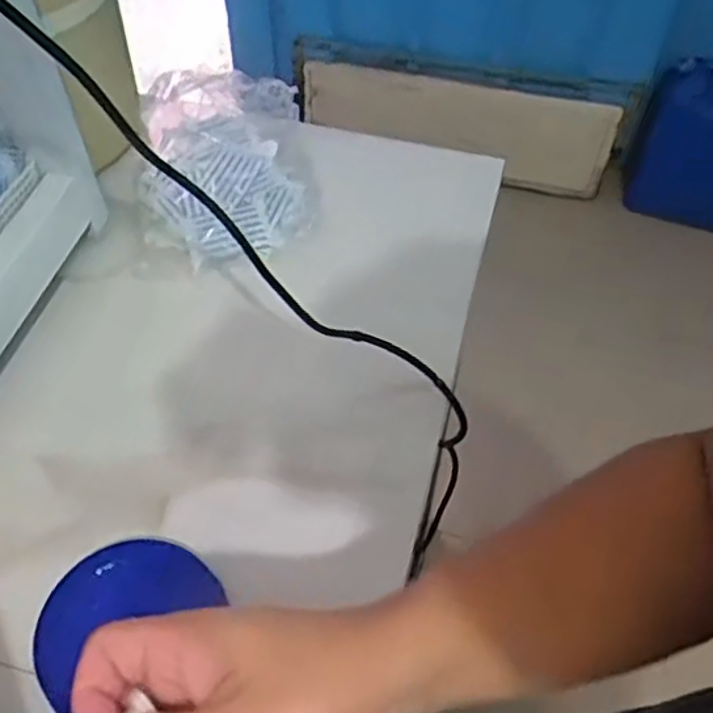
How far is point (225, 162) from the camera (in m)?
0.73
